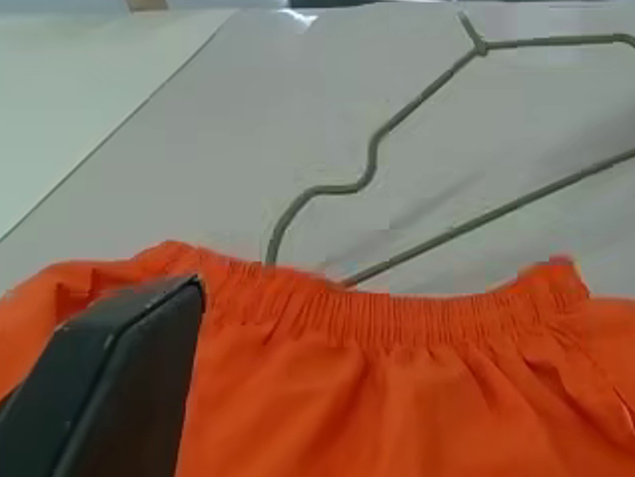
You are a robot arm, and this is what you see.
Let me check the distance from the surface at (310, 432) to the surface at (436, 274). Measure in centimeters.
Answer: About 13.1 centimeters.
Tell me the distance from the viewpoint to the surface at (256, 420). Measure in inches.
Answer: About 12.4 inches.
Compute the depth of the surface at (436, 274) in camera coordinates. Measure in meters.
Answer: About 0.405 meters.
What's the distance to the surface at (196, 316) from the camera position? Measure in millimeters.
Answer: About 103 millimeters.
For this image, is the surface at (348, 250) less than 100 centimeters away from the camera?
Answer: Yes.
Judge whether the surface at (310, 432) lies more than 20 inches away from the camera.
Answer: No.
